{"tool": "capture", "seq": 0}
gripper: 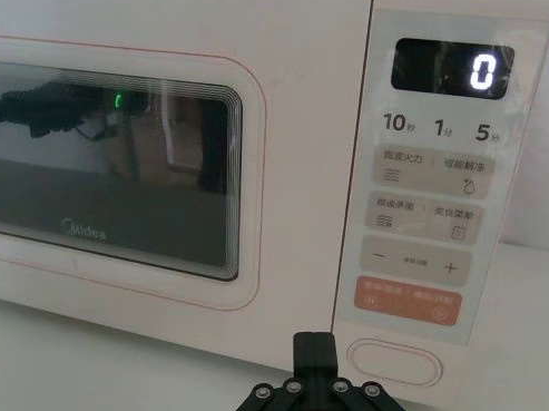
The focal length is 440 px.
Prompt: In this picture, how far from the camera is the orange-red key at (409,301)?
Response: 0.250 m

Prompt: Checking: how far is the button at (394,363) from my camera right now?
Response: 0.267 m

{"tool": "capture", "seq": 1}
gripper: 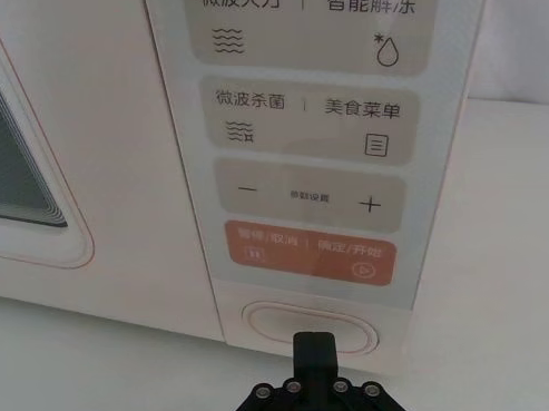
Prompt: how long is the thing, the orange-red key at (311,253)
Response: 0.058 m

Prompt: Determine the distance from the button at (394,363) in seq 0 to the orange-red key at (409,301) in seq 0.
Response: 0.046 m

